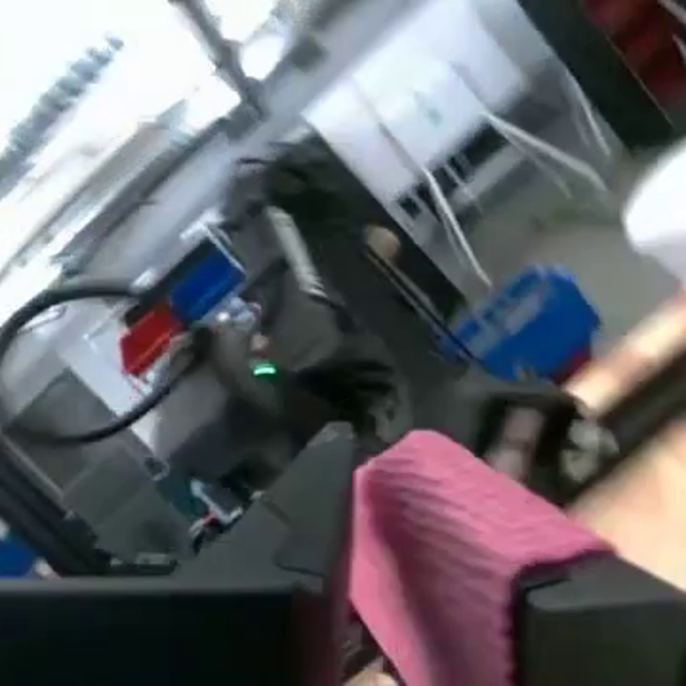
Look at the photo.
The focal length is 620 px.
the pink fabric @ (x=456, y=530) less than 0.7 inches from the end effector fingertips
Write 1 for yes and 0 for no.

0

